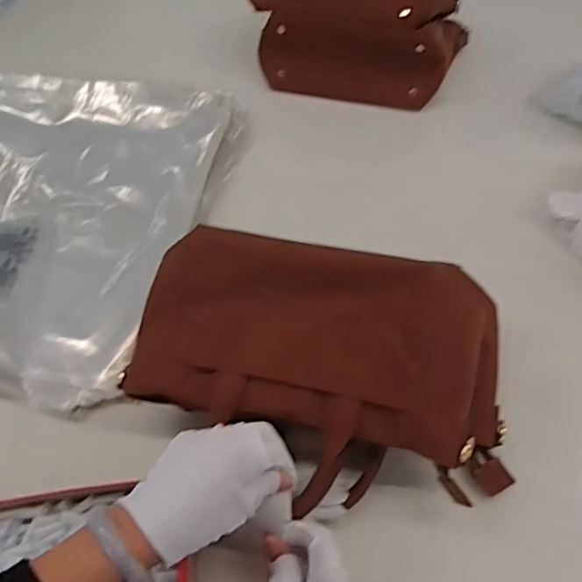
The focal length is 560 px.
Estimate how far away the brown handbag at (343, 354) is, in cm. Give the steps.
Edges: (122, 379), (497, 379)
True size ≈ 34.0 cm
Size in the image = 497 − 122 = 375 px
Distance from the camera = focal length × true size ÷ size in the image = 560 × 34.0 ÷ 375 = 50.8 cm
